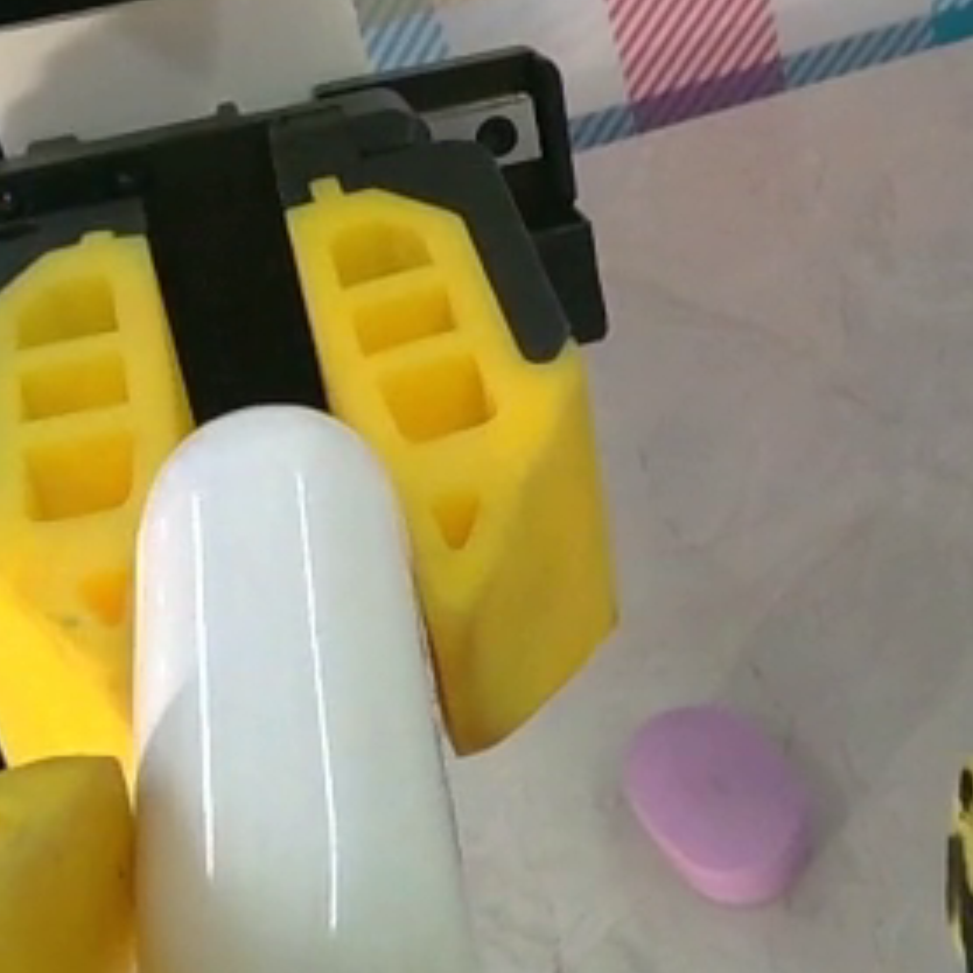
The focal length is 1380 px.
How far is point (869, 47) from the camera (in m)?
0.77
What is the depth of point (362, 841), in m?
0.09
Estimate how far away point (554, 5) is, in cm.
73.2
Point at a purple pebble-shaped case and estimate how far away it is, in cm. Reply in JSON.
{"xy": [719, 803], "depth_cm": 38.6}
